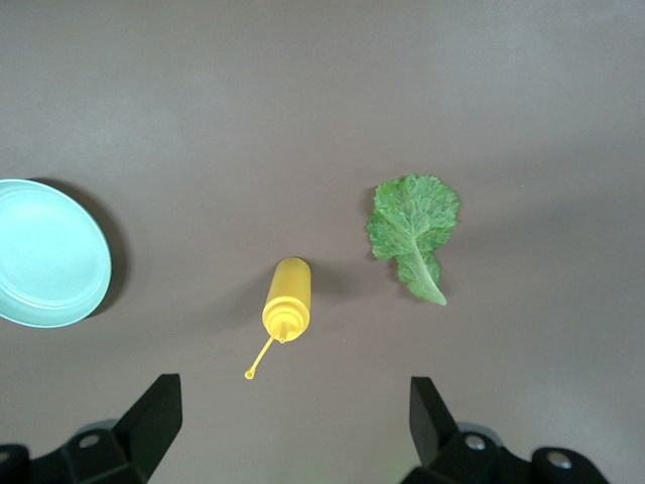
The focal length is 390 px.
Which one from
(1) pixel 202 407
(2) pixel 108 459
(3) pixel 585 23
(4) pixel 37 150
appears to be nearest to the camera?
(2) pixel 108 459

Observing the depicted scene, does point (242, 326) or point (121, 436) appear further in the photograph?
point (242, 326)

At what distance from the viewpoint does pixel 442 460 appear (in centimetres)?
9.8

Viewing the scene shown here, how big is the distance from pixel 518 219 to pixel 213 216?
1.304ft

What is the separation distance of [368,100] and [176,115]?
23.1 cm

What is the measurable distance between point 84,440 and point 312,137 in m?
0.417

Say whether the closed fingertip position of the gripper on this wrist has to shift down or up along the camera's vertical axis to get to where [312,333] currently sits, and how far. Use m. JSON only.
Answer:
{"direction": "down", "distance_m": 0.067}

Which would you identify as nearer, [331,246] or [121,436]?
[121,436]

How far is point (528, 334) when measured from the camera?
555 mm

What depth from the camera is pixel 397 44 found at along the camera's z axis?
44.8 centimetres

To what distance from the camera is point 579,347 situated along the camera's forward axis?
22.13 inches

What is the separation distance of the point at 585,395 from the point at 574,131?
395 mm

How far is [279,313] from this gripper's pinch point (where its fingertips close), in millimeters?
220

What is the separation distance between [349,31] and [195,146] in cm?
22.7

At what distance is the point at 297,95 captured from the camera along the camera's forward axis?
1.516ft

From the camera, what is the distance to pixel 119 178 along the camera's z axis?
1.604ft

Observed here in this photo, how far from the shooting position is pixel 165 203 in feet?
1.634

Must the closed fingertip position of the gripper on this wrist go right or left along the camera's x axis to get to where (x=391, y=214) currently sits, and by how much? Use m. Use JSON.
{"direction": "right", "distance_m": 0.093}

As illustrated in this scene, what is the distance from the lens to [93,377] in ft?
1.873

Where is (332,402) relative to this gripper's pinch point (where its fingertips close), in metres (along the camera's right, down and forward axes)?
(0.022, 0.180, 0.423)

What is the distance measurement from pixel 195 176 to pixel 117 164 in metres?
0.098

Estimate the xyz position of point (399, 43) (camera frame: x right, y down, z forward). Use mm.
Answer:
(86, -231, 448)

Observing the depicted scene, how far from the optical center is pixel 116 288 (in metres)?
0.531

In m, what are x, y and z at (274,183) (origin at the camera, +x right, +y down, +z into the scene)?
(-0.063, -0.076, 0.492)

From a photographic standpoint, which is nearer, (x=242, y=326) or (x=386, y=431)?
(x=242, y=326)

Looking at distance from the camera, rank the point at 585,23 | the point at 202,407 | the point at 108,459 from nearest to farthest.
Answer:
the point at 108,459, the point at 585,23, the point at 202,407

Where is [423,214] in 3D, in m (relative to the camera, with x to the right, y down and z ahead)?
(0.122, -0.037, 0.484)
